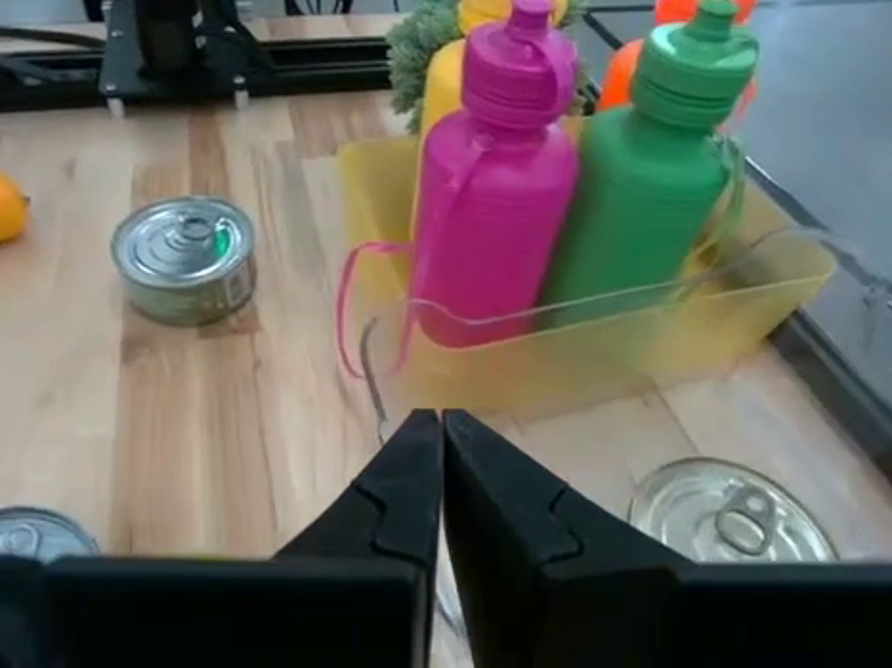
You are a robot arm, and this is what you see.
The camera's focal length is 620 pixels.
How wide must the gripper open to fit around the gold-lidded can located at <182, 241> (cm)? ~7.9 centimetres.
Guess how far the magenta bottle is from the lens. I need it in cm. ~26.7 centimetres.
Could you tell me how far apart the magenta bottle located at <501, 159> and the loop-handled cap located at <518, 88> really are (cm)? ~3.2 centimetres.
